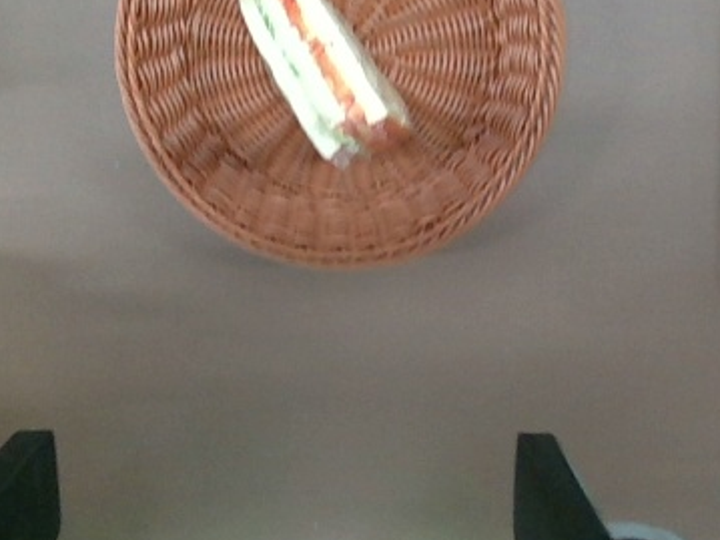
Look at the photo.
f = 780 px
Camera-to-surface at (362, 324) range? I'd estimate 0.63 meters.
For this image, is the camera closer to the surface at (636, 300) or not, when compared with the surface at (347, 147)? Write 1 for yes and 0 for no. 0
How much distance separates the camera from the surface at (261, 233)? Close to 0.55 meters.
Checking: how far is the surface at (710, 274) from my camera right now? 0.61 meters.
